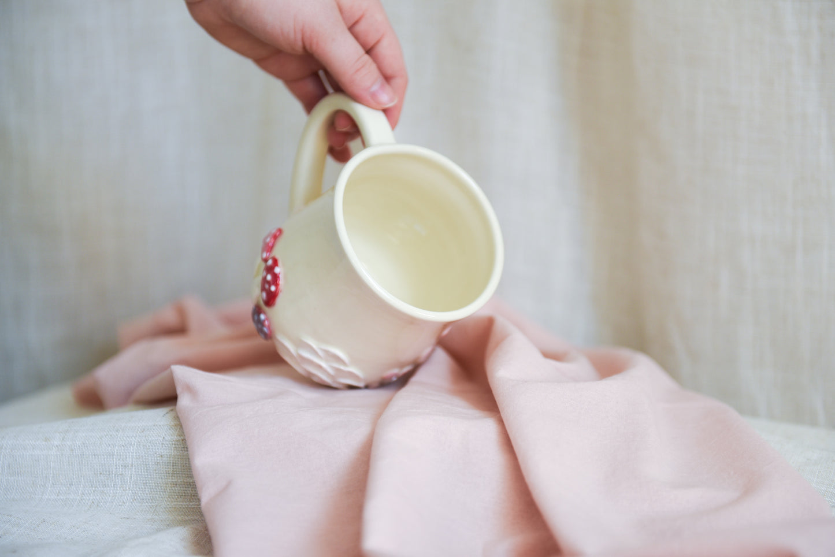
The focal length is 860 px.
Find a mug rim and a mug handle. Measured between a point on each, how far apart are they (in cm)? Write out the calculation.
Mug rim: pixel (480, 203), depth: about 37.8 cm
Mug handle: pixel (319, 144), depth: about 40.3 cm
Difference in the image plane: about 8.0 cm
Depth difference = 40.3 - 37.8 = 2.5 cm
Distance = sqrt(difference in the image plane^2 + depth difference^2) = sqrt(8.0^2 + 2.5^2) = 8.4 cm
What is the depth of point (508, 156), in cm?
52.5
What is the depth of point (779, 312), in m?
0.447
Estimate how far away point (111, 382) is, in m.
0.439
